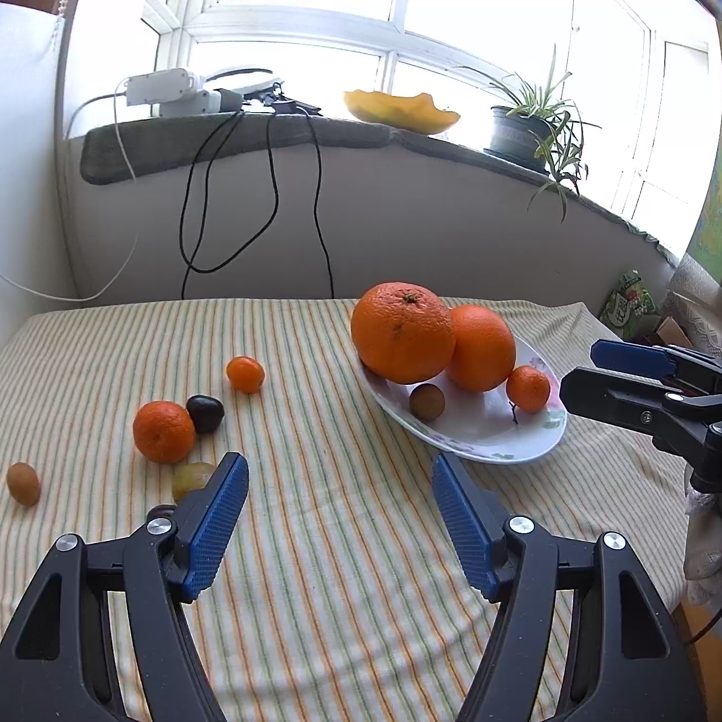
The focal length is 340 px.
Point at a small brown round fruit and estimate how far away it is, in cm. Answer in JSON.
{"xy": [425, 399], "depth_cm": 23.2}
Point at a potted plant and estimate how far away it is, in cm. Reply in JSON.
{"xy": [540, 131], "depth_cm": 39.4}
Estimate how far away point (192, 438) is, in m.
0.19
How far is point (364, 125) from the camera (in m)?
0.37
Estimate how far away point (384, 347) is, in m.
0.21
